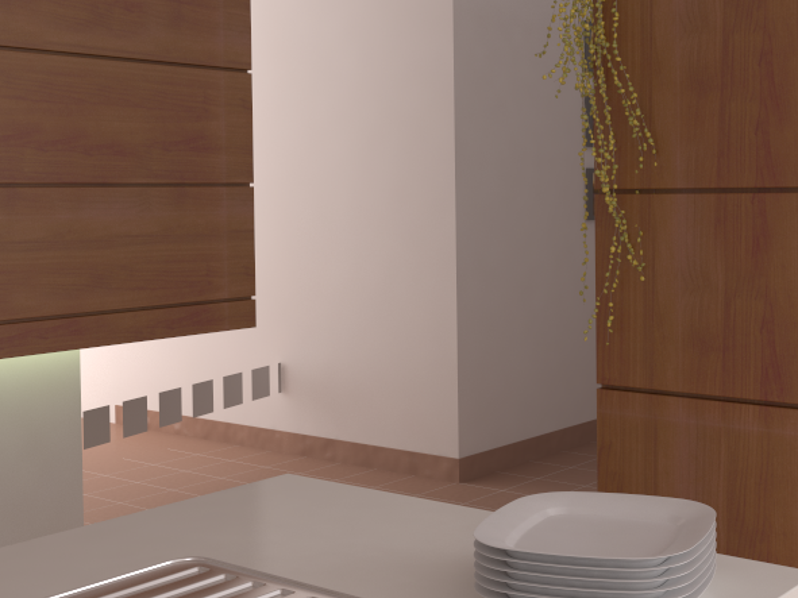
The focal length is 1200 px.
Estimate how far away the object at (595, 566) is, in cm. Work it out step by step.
Edges: (476, 563), (713, 553)
Actual size ≈ 23.8 cm
Size in pixels = √((713 - 476)² + (563 - 553)²) = 237 px
Distance from the camera = focal length · actual size / size in pixels = 1200 · 23.8 / 237 = 120.5 cm
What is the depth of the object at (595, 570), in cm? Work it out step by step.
Edges: (479, 570), (715, 559)
Actual size ≈ 23.6 cm
Size in pixels = √((715 - 479)² + (570 - 559)²) = 236 px
Distance from the camera = focal length · actual size / size in pixels = 1200 · 23.6 / 236 = 120.0 cm
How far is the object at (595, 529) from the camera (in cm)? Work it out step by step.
Edges: (484, 520), (712, 531)
Actual size ≈ 22.9 cm
Size in pixels = √((712 - 484)² + (531 - 520)²) = 228 px
Distance from the camera = focal length · actual size / size in pixels = 1200 · 22.9 / 228 = 120.5 cm
